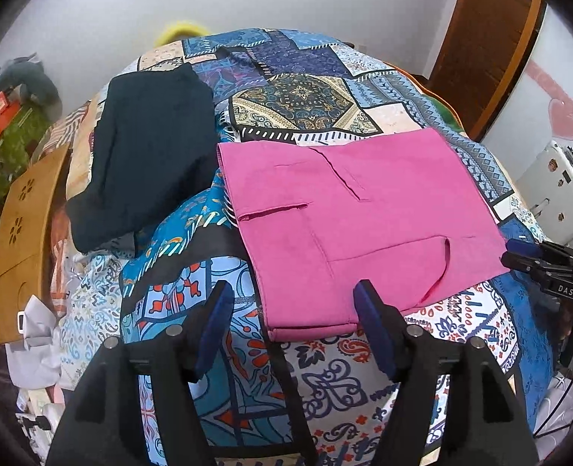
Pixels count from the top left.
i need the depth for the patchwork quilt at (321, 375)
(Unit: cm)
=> 9.2 cm
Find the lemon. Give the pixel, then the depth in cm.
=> not found
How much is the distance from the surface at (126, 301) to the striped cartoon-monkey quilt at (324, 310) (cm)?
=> not visible
